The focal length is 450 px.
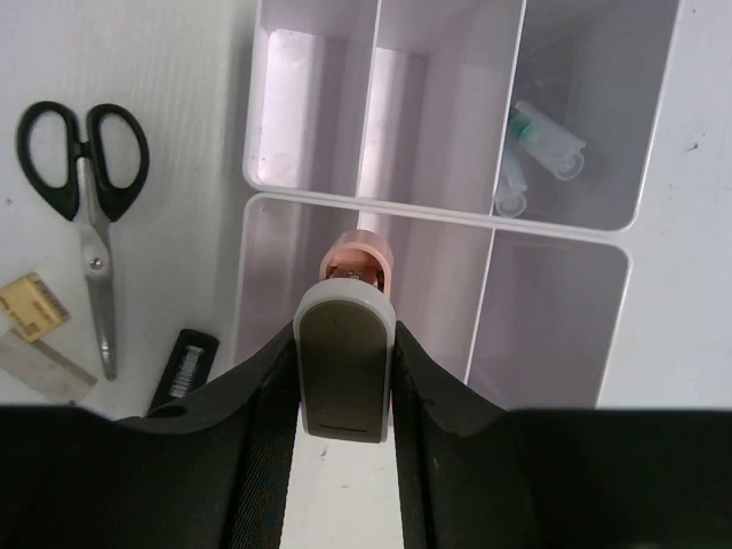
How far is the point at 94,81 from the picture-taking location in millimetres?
239

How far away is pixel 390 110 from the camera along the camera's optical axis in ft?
0.88

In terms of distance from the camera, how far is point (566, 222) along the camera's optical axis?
0.18 meters

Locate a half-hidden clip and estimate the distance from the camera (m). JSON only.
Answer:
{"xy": [343, 366], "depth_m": 0.126}

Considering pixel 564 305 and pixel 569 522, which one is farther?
pixel 564 305

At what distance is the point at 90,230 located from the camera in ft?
0.82

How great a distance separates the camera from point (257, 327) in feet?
0.91

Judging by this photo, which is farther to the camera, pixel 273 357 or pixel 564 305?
pixel 564 305

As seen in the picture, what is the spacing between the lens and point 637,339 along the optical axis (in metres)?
0.34

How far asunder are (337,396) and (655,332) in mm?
308

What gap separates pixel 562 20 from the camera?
193 millimetres

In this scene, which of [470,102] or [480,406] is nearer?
[480,406]

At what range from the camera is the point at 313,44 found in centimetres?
25.4

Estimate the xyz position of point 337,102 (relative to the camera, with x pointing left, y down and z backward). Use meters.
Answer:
(0.017, -0.105, -0.261)

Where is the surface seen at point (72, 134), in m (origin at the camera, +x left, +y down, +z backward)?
(0.157, -0.078, -0.236)

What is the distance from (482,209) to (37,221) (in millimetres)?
239

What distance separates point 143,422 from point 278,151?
8.51 inches

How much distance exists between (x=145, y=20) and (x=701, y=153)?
1.219 feet
